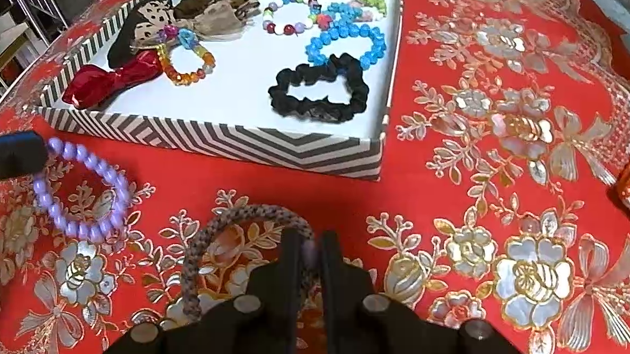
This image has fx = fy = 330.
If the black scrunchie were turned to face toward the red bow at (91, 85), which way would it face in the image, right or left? left
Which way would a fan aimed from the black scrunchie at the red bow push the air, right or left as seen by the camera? left
